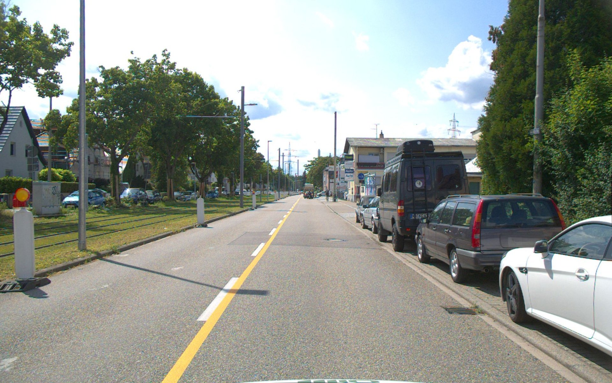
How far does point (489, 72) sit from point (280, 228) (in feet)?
39.8

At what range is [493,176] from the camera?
927 inches

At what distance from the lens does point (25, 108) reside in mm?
51314

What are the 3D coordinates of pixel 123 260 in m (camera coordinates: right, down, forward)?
(-3.96, 1.46, 10.90)

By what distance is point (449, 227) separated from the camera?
365 inches

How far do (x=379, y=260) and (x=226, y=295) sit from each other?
5.12 m

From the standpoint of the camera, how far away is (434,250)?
34.5ft

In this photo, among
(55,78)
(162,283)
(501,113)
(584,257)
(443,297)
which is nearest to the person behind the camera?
(584,257)

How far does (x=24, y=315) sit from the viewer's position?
6101 millimetres

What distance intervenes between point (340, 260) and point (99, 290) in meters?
5.36

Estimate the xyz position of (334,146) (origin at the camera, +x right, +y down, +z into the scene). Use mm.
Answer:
(3393, -5700, 73878)

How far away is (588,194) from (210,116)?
140 ft

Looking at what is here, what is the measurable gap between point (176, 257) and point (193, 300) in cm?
482

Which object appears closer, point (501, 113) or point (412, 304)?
point (412, 304)

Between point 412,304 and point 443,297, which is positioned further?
point 443,297

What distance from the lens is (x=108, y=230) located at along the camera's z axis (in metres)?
19.2

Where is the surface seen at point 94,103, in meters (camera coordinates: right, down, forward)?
(-15.61, -5.85, 37.10)

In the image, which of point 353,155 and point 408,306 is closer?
point 408,306

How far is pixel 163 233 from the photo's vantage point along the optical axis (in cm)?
1730

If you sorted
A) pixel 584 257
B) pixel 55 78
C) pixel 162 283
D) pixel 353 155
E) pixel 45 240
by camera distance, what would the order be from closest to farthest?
pixel 584 257
pixel 162 283
pixel 45 240
pixel 55 78
pixel 353 155

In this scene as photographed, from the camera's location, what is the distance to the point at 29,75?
26.3m

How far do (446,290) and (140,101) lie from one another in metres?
34.8

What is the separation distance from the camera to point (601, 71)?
16859mm
